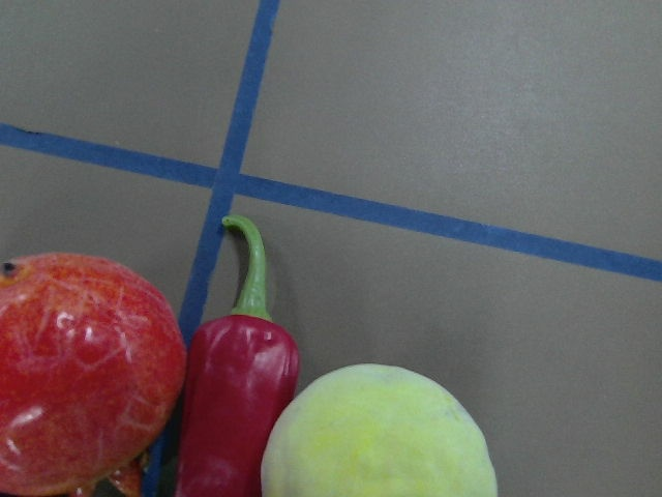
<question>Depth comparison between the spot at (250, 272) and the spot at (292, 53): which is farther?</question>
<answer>the spot at (292, 53)</answer>
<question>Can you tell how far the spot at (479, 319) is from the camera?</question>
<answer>approximately 21.4 centimetres</answer>
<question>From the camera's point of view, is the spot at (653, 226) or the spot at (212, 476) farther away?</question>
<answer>the spot at (653, 226)</answer>
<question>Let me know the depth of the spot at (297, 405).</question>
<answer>approximately 15.2 centimetres</answer>
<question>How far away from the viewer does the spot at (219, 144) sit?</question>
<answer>approximately 22.4 centimetres</answer>
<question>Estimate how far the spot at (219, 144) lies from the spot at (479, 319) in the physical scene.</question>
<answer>approximately 14.4 centimetres</answer>
